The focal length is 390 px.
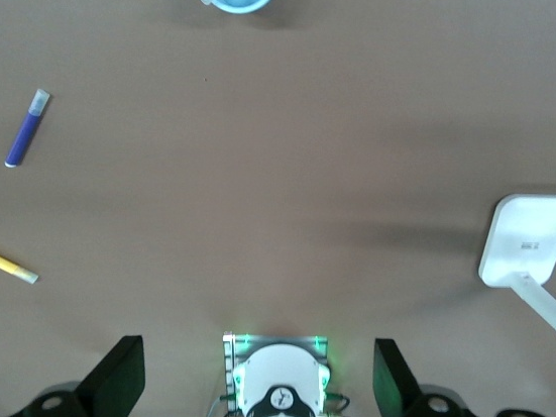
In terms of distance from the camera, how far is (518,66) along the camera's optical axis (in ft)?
1.708

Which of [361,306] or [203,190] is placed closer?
[203,190]

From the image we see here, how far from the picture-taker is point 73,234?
0.648 meters

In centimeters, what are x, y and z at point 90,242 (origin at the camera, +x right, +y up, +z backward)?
(-31.1, -5.7, -65.4)

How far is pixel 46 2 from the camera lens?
50.0 cm

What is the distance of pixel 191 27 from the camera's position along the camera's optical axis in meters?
0.510

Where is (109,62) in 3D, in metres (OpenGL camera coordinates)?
(-0.228, 0.198, -0.530)

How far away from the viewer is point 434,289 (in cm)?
68.4

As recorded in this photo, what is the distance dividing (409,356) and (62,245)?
2.177 ft

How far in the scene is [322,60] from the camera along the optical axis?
524 mm

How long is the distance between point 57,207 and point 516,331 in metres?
0.842

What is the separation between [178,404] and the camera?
0.820 m

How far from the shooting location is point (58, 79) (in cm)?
54.2

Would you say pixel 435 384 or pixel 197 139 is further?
pixel 435 384

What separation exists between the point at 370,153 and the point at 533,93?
0.790 feet

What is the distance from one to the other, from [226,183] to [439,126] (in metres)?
0.327

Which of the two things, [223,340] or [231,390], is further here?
[231,390]

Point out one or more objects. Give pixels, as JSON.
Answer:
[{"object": "blue cup", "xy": [258, 2]}]
